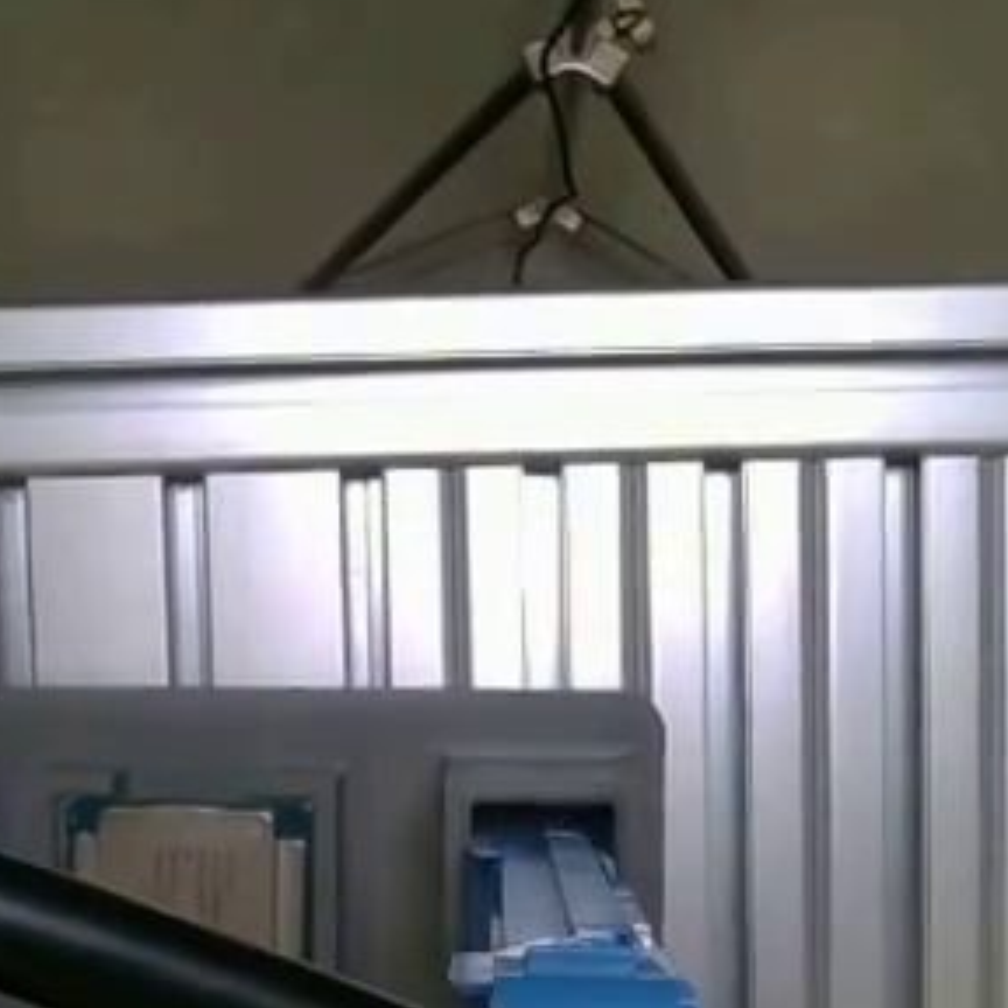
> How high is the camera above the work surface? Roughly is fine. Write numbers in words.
Three hundred eight millimetres
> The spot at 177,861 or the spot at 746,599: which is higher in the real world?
The spot at 177,861
